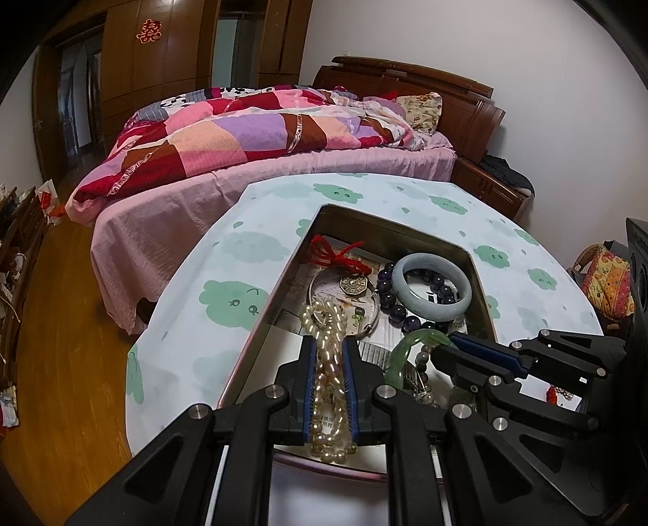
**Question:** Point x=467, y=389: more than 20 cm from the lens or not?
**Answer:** No.

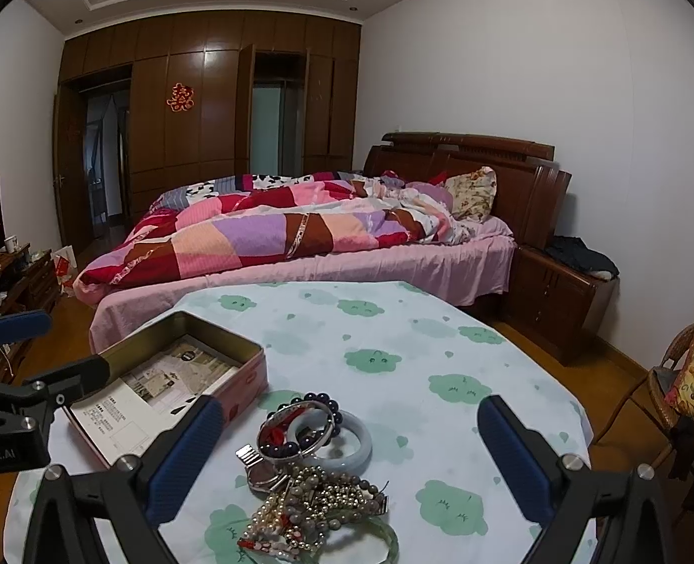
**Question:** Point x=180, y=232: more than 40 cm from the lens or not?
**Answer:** Yes.

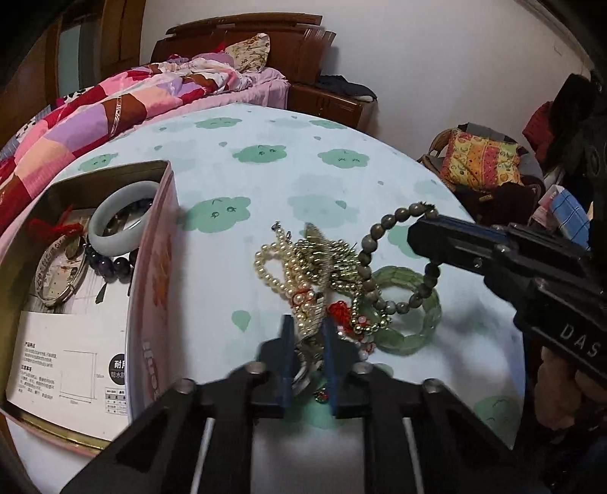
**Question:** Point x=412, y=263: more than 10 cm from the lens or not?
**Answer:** Yes.

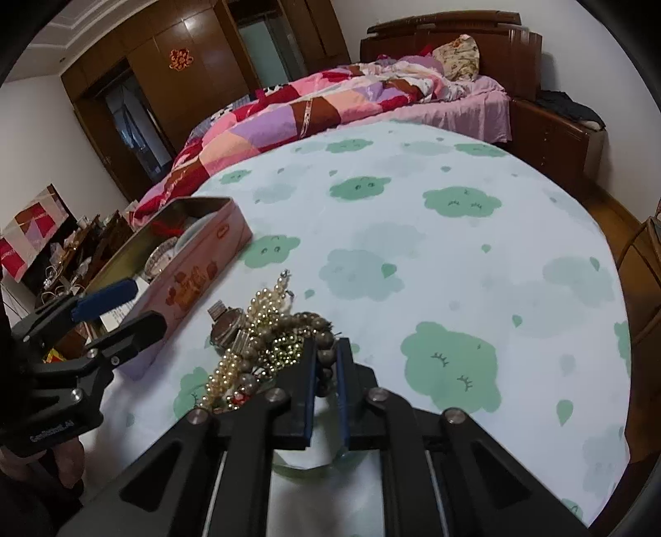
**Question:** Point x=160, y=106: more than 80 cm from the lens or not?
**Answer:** Yes.

